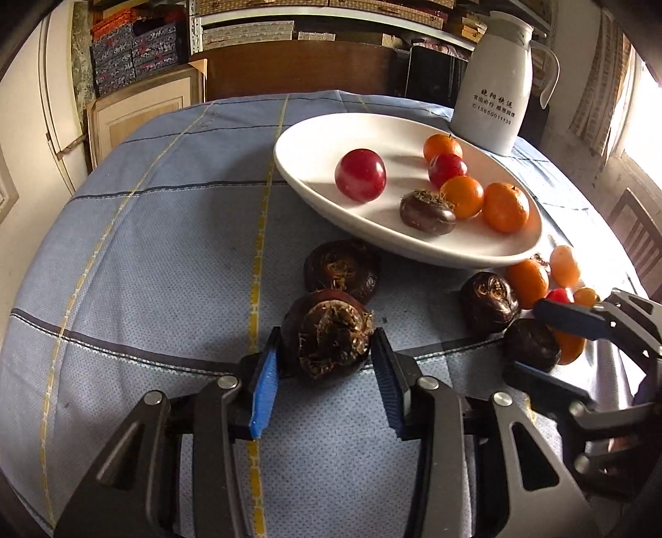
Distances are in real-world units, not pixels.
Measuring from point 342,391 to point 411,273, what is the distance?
8.9 cm

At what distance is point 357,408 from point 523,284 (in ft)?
0.438

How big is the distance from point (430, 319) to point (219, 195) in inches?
7.60

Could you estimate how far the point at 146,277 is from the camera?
0.473 feet

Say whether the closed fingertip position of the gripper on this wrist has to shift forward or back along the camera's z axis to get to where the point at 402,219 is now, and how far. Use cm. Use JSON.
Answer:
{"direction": "forward", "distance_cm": 4.2}

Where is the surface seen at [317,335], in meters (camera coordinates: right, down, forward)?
(-0.004, 0.026, 0.101)

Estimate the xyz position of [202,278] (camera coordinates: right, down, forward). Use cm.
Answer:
(-8.0, 0.4, 14.8)

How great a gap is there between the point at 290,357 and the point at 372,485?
2.86 inches

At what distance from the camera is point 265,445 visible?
93mm

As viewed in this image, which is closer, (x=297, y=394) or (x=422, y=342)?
(x=297, y=394)

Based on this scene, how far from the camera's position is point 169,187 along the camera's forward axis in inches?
8.28

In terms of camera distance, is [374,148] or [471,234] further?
[374,148]

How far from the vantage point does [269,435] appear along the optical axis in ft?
0.317

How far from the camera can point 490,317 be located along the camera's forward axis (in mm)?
124

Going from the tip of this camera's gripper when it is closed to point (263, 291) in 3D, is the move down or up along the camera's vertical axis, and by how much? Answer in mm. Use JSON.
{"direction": "up", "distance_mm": 23}

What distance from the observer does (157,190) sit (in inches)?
8.15

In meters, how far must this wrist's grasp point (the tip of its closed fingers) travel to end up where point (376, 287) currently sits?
0.039

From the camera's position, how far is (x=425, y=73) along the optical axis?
0.796 m

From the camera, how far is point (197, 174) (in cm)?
22.6

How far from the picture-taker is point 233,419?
64mm

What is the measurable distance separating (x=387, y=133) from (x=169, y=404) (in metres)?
0.333

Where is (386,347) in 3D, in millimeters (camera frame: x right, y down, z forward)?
(24, 31, 100)

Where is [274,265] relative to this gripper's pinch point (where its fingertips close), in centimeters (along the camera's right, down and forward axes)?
(-3.4, -3.9, 2.9)

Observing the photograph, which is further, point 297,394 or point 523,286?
point 523,286

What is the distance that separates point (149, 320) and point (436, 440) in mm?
156

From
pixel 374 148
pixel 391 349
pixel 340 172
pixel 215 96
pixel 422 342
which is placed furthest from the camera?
pixel 215 96

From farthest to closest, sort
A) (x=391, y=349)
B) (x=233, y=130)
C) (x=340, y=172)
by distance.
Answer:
1. (x=233, y=130)
2. (x=340, y=172)
3. (x=391, y=349)
